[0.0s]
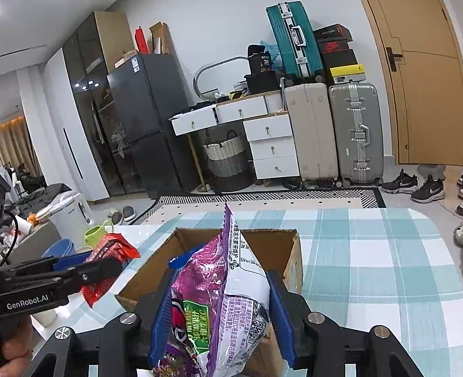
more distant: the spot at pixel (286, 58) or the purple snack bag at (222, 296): The spot at pixel (286, 58).
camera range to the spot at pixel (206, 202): 6 feet.
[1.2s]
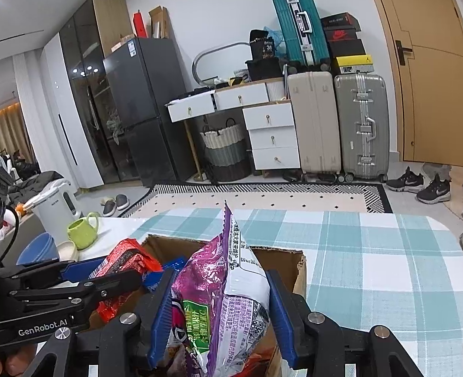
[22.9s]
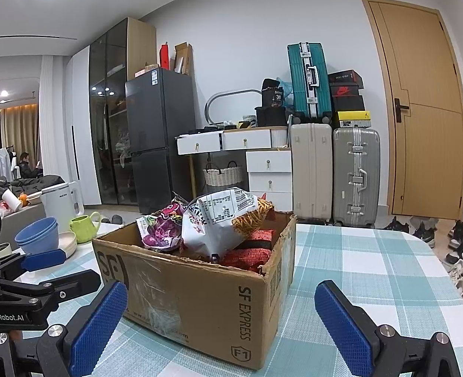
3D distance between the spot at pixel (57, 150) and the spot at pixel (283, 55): 10 feet.
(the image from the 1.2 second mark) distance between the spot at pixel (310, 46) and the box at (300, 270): 5 feet.
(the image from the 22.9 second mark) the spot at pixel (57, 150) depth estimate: 9 feet.
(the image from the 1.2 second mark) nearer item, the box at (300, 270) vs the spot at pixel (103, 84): The box at (300, 270).
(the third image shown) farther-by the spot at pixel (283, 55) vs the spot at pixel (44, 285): 6 feet.
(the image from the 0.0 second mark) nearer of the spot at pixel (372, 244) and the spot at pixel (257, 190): The spot at pixel (372, 244).
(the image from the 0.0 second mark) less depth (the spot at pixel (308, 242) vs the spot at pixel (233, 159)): The spot at pixel (308, 242).
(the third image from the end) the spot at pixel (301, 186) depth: 6 feet.
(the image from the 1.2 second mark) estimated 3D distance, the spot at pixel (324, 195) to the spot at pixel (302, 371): 4 feet.
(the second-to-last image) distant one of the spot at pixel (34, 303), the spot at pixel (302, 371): The spot at pixel (302, 371).
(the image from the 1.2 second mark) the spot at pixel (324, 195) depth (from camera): 5 feet.
